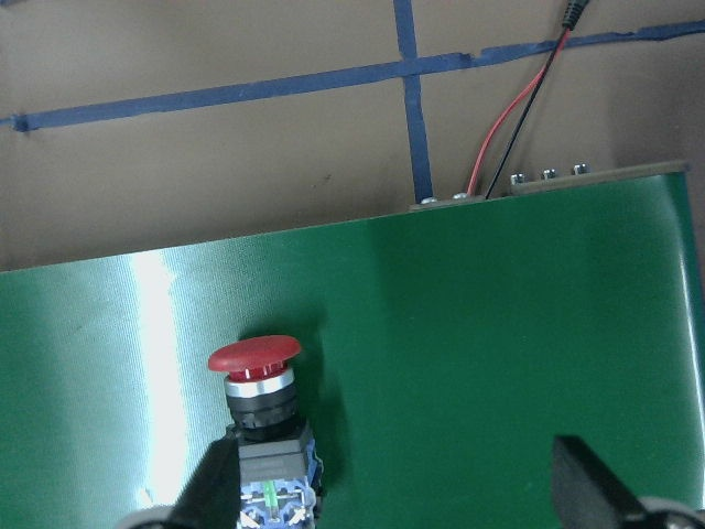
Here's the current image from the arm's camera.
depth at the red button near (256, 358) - 22 cm.
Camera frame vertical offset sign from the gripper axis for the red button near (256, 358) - Up.
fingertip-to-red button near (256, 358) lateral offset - Left by 5 cm.
